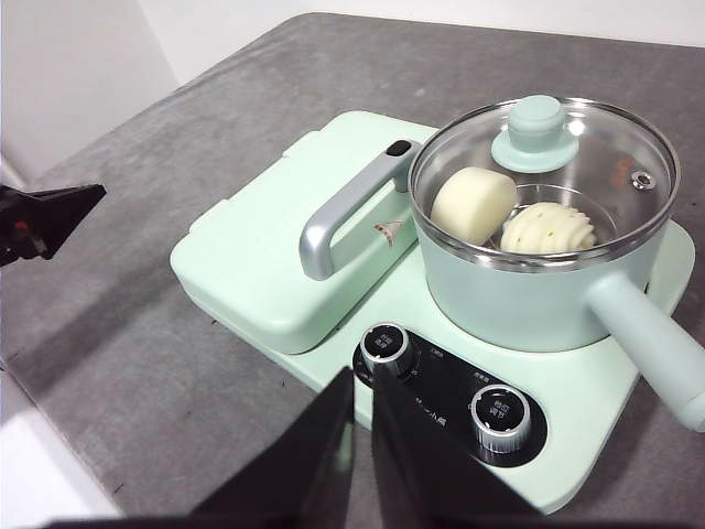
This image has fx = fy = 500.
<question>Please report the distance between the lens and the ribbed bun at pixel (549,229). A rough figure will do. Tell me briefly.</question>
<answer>Estimated at 313 millimetres.</answer>
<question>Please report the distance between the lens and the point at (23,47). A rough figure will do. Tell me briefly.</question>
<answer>Estimated at 1143 millimetres.</answer>
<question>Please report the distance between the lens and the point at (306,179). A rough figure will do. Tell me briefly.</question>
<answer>Estimated at 449 millimetres.</answer>
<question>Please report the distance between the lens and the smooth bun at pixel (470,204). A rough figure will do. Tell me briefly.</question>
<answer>Estimated at 335 millimetres.</answer>
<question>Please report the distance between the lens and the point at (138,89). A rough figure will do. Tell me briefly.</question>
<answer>Estimated at 1408 millimetres.</answer>
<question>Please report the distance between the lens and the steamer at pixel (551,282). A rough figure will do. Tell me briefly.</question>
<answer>Estimated at 274 millimetres.</answer>
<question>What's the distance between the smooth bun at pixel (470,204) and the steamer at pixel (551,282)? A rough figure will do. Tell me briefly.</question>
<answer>~85 millimetres</answer>
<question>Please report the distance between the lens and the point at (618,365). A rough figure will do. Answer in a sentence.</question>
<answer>Its depth is about 307 millimetres.</answer>
